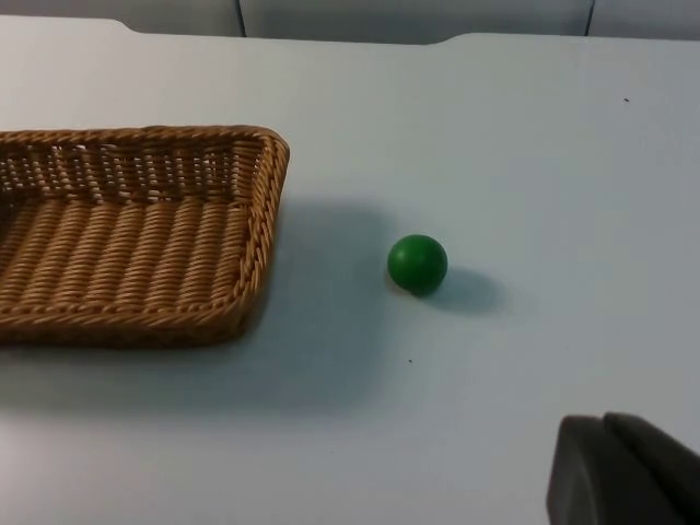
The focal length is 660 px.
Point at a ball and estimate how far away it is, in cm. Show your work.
Pixel: (418, 264)
Endpoints: (390, 249), (443, 278)
Size in pixels = sqrt((443 - 390)^2 + (278 - 249)^2) = 60 px
True size: about 4.4 cm
Distance from the camera = focal length * true size / size in pixels = 660 * 4.4 / 60 = 48.4 cm
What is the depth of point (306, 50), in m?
0.74
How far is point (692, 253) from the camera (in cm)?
51.6
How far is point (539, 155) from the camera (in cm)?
60.4
